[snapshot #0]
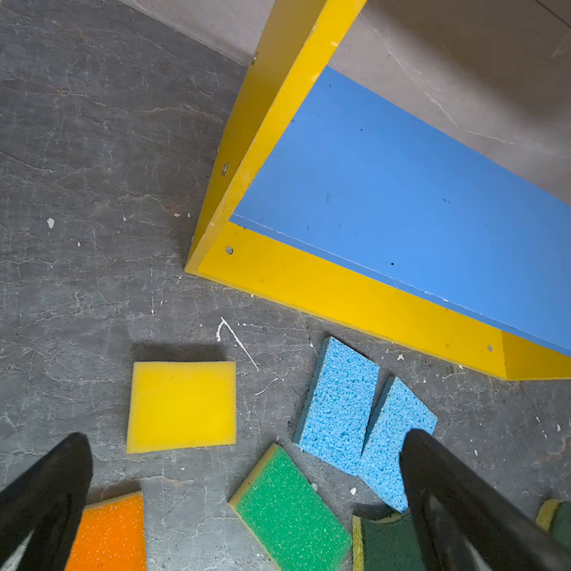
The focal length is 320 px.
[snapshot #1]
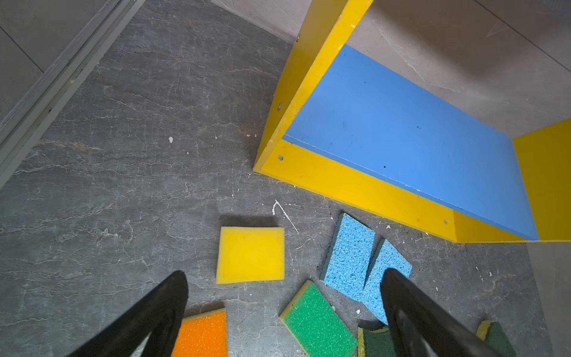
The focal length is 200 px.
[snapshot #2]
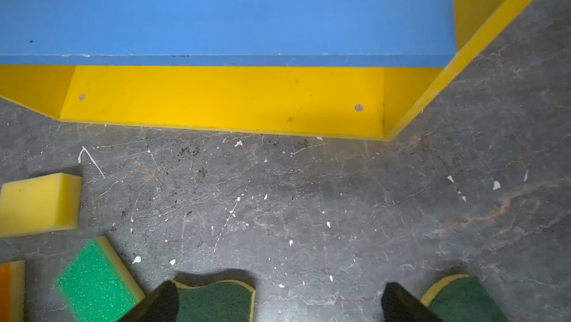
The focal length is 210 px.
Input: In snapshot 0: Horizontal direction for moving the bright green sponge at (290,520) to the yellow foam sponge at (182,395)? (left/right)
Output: left
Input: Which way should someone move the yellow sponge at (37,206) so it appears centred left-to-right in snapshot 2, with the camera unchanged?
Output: right
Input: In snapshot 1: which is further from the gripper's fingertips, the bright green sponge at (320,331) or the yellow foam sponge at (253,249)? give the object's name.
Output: the bright green sponge
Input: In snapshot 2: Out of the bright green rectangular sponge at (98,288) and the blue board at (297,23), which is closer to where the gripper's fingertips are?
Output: the blue board
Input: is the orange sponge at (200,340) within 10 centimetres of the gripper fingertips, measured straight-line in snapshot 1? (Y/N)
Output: N
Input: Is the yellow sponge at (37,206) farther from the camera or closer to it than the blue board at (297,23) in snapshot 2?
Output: farther
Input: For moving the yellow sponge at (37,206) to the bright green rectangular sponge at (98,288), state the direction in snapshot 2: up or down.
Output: down
